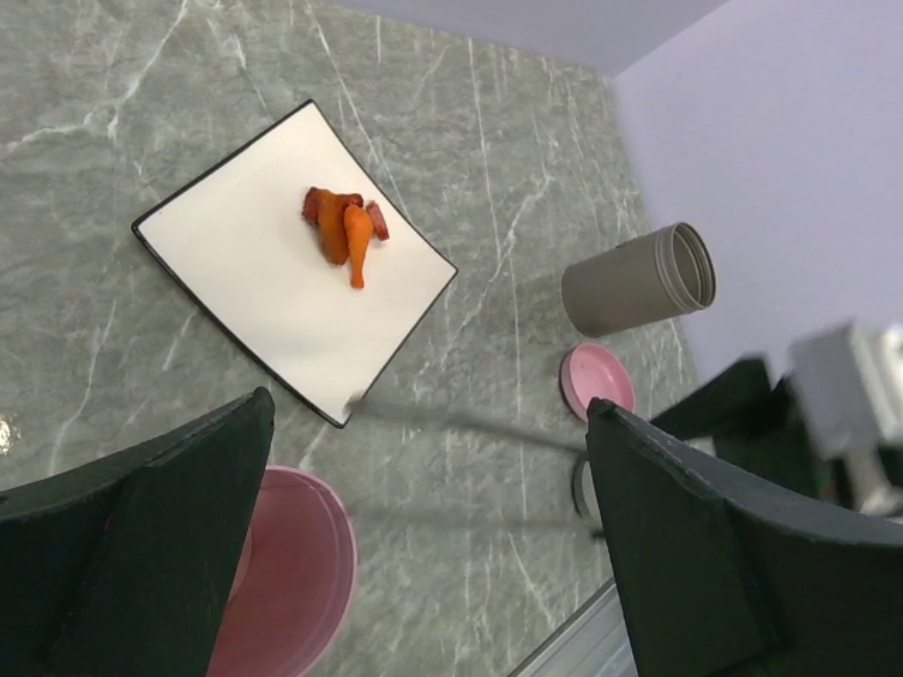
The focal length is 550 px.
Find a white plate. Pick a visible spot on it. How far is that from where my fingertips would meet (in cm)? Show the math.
Where the fingertips would meet: pixel (427, 407), depth ~ 14.9 cm
White plate: pixel (240, 282), depth ~ 43.2 cm
Forward = object depth - fingertip depth = 43.2 - 14.9 = 28.3 cm
Right of the fingertips ~ -15.8 cm
Down from the fingertips ~ -6.4 cm
Distance = sqrt(forward**2 + right**2 + down**2) = sqrt(28.3**2 + (-15.8)**2 + (-6.4)**2) = 33.0 cm
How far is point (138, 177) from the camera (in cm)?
41.2
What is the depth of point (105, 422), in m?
0.364
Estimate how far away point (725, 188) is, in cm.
88.3
